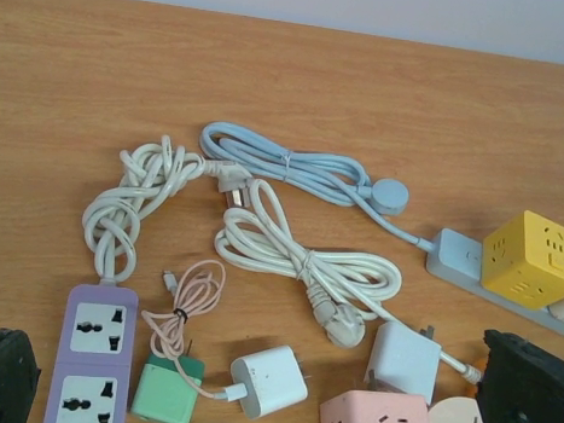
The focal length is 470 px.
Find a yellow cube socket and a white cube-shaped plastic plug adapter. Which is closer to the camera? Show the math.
Yellow cube socket: at (533, 255), depth: about 39.7 cm
White cube-shaped plastic plug adapter: at (269, 375), depth: about 33.8 cm
Comparison: 33.8 < 39.7
Closer to the camera: white cube-shaped plastic plug adapter
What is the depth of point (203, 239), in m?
0.419
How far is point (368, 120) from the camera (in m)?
0.568
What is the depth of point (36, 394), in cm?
32.0
